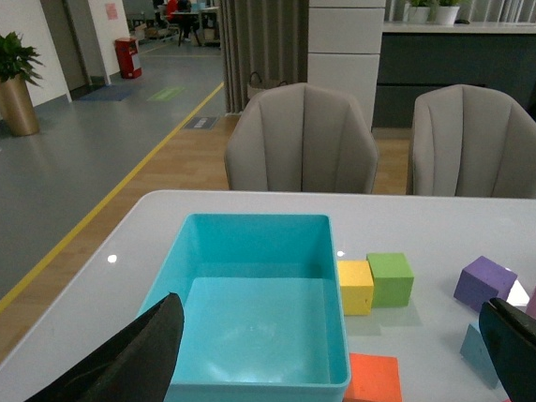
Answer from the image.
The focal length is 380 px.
The turquoise bin at 262,364 — how much sideways and how much up or down to line up? Answer in a sentence. The alignment correction needed for the turquoise bin at 262,364 in the gripper's frame is 0.050 m to the left and 0.326 m down.
would 0.12 m of forward travel leave the gripper short of the turquoise bin at 262,364
Answer yes or no. Yes.
